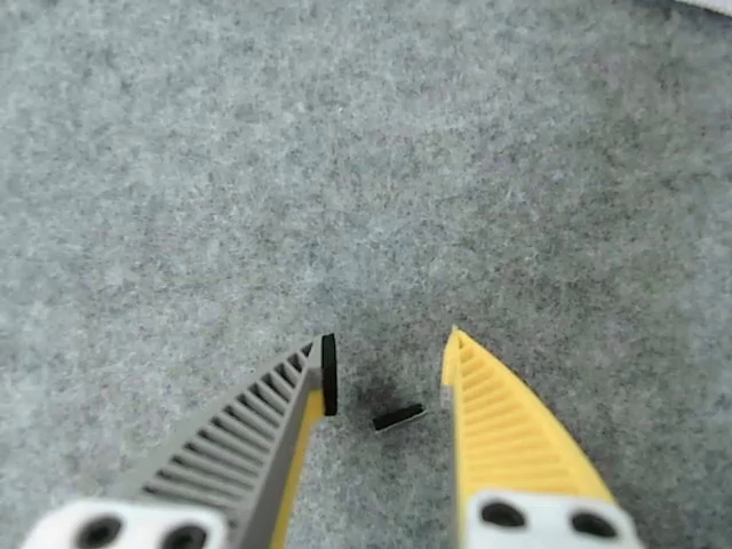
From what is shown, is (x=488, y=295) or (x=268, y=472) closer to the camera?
(x=268, y=472)

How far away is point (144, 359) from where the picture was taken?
0.452 feet

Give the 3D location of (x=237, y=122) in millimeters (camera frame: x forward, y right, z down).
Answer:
(143, -32, -40)

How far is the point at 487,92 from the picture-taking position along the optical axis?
13.9cm

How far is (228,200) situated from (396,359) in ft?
0.20

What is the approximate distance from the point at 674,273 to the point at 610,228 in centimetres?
1.9

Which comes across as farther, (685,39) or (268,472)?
(685,39)

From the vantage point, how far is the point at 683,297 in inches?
5.11

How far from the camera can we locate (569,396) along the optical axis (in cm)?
13.0

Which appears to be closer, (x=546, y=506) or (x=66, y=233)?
(x=546, y=506)

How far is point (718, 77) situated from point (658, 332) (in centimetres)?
6.8

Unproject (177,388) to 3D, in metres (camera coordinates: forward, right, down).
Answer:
(0.136, -0.046, 0.032)

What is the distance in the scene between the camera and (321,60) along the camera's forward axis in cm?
14.3

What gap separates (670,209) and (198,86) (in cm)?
12.9

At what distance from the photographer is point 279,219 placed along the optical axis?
0.14m

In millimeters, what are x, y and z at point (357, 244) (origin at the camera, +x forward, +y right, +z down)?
(137, 1, -6)

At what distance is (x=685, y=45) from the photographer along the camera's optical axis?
0.447 ft

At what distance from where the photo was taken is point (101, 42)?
148 millimetres

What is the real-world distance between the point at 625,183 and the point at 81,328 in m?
0.15

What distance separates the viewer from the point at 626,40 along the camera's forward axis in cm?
13.7
